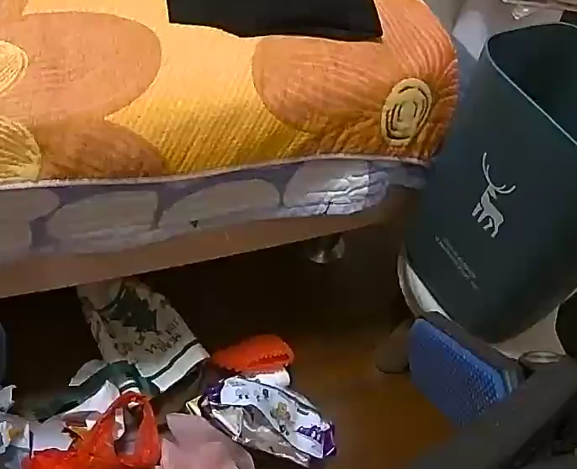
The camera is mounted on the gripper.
- pixel (248, 413) distance to camera: 69.9 centimeters
- depth at pixel (308, 352): 85.4 centimeters
- closer one (pixel (480, 12), pixel (369, 413)): pixel (369, 413)
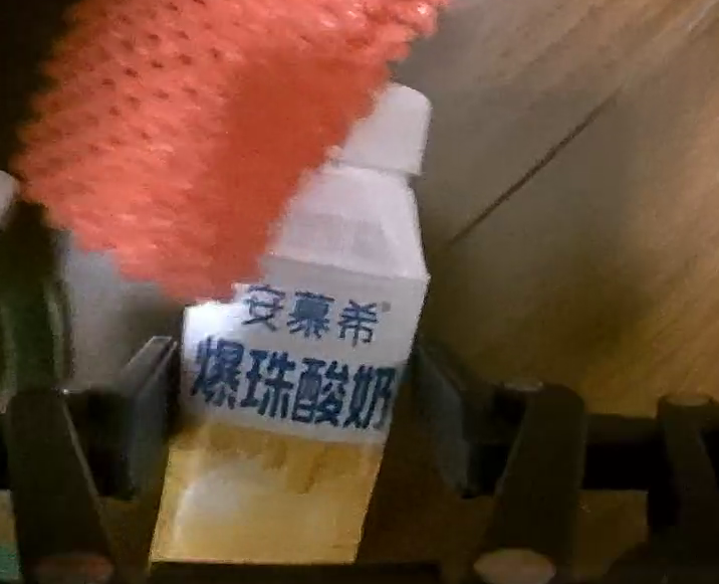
- pixel (265, 196) distance to camera: 13.4 centimeters
- depth at pixel (497, 535): 6.8 centimeters
- closer one (pixel (572, 434), pixel (90, 513)): pixel (90, 513)
